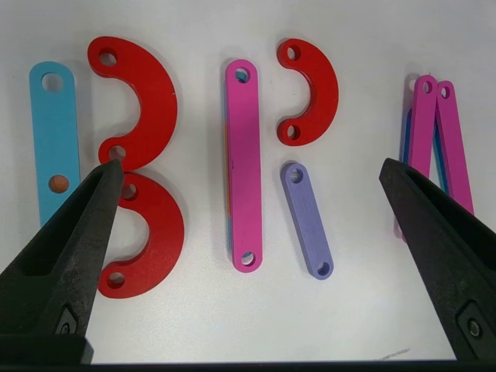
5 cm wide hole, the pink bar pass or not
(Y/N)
Y
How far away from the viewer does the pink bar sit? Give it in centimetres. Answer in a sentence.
It's 21 cm away.
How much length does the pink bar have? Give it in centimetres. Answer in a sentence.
I'd say 13 cm.
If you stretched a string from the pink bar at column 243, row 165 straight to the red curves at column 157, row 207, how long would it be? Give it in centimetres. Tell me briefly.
6 cm or so.
